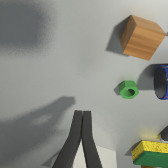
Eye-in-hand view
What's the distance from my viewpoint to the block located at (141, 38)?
9.4 centimetres

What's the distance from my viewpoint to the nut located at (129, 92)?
15.7 centimetres

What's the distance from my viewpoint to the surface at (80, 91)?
16.9 centimetres

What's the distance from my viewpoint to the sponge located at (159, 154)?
22.5 centimetres

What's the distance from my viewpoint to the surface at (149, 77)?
14.5 centimetres

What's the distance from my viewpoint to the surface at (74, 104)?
18.8 centimetres

